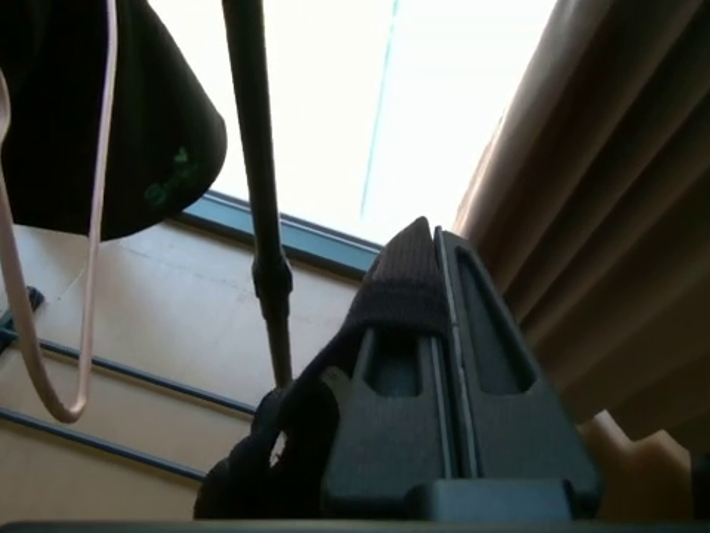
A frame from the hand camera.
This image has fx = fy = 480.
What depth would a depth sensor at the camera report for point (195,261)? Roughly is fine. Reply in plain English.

That's 1325 mm.

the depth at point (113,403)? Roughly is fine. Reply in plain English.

Estimated at 1112 mm.

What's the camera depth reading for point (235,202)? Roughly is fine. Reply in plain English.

1376 mm or so.

